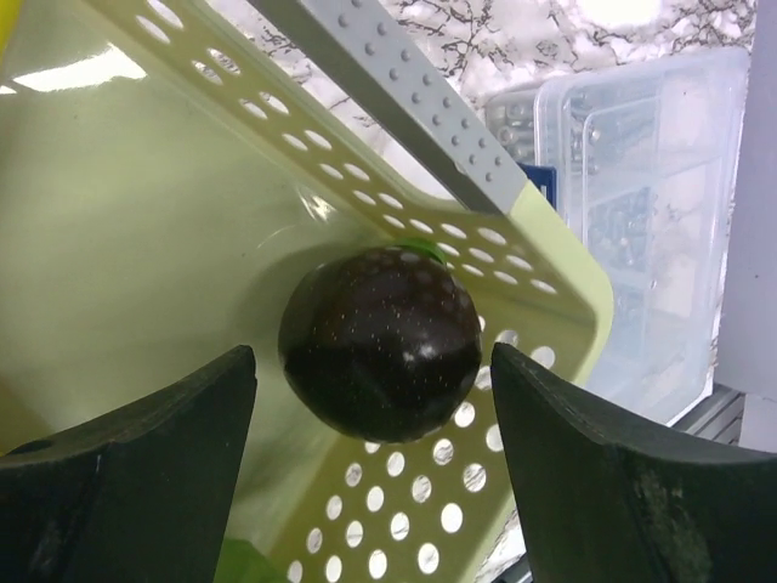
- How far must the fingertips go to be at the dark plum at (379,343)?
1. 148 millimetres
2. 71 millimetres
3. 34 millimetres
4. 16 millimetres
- 4.
